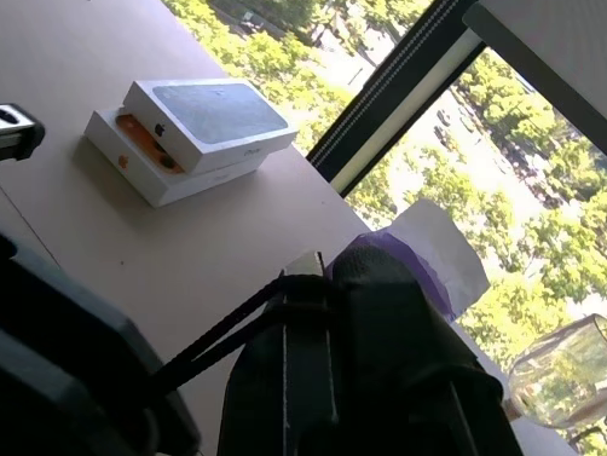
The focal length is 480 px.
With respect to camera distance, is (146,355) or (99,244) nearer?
(146,355)

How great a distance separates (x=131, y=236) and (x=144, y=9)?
41.7cm

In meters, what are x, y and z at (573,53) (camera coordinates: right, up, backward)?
(0.403, 0.260, -0.724)

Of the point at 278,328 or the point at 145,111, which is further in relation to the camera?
the point at 145,111

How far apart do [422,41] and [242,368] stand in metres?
0.888

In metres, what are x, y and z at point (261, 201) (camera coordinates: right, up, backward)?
(-0.044, 0.028, -0.503)

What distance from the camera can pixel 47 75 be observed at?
40.4cm

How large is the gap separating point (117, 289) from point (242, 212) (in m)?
0.175

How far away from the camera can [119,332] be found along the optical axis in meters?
0.103

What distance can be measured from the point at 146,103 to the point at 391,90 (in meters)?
0.587

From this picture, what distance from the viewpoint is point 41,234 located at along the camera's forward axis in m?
0.300

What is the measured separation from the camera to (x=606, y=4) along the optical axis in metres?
0.693

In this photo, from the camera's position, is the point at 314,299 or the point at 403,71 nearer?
the point at 314,299

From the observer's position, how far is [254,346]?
7.1cm

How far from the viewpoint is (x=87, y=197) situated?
34.4 cm

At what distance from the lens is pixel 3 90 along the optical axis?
36.0cm

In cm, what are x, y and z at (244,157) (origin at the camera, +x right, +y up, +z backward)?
(-5.8, 6.8, -46.7)

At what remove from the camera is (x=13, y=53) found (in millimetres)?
396

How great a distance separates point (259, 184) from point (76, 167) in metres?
0.211

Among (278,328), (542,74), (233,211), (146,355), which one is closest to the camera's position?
(278,328)

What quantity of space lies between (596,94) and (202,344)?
799 millimetres

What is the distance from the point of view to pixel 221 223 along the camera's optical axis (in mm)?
428

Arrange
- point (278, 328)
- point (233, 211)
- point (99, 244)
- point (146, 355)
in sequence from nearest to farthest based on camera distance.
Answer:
point (278, 328) < point (146, 355) < point (99, 244) < point (233, 211)
